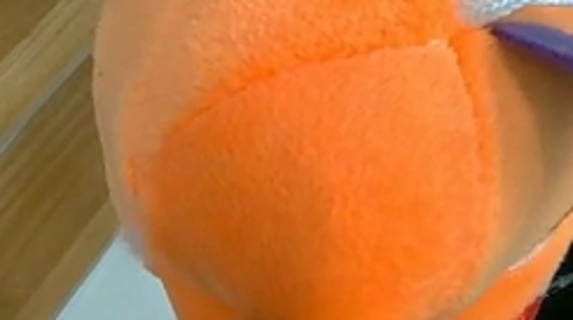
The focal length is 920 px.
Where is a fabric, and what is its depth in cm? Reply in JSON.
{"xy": [349, 176], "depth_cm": 10.6}
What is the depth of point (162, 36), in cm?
11.3
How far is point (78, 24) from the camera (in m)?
0.387
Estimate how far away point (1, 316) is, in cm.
56.1
